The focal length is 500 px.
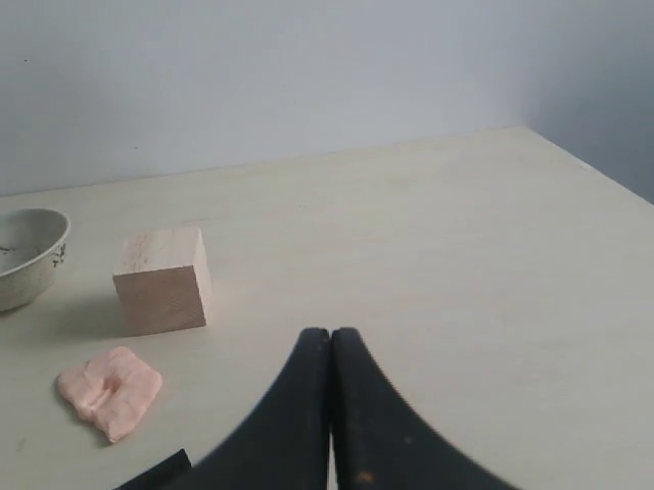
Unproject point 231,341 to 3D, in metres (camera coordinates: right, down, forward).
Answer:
(-0.073, 0.091, 0.395)

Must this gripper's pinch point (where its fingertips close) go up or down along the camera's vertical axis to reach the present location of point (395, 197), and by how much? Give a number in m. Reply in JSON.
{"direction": "up", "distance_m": 0.066}

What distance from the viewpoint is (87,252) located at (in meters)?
0.523

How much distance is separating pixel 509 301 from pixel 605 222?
0.173m

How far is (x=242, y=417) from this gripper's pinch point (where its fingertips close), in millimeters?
238

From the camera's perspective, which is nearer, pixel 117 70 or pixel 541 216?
pixel 541 216

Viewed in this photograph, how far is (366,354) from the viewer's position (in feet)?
0.336

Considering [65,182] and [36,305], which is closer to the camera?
[36,305]

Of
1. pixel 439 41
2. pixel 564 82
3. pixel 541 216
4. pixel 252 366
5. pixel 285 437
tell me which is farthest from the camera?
pixel 564 82

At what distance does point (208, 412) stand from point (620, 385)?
0.898ft

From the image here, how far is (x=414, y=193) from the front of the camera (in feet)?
1.931

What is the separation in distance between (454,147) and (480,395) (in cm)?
43.1

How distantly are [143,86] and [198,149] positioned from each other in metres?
0.103

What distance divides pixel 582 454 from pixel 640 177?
68.2 cm

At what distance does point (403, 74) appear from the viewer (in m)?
0.670

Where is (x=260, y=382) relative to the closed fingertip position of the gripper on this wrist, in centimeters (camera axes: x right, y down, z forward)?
(-4.8, 7.7, 23.7)

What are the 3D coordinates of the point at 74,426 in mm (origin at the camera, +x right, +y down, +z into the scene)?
(-165, 132, 335)

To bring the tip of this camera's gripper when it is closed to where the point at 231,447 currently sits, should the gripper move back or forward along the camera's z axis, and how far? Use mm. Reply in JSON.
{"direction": "back", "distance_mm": 50}

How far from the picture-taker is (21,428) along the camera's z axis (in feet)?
1.103

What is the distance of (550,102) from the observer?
73.1cm

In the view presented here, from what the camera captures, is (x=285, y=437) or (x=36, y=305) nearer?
(x=285, y=437)

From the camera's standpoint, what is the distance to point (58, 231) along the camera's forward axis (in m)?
0.480

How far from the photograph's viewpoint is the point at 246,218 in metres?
0.563

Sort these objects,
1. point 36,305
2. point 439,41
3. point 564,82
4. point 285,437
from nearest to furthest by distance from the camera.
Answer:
point 285,437 → point 36,305 → point 439,41 → point 564,82

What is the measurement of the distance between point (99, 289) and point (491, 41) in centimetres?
55.9

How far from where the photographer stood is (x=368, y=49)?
645 millimetres

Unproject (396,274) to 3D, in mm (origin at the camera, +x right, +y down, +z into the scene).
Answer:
(65, 44, 456)
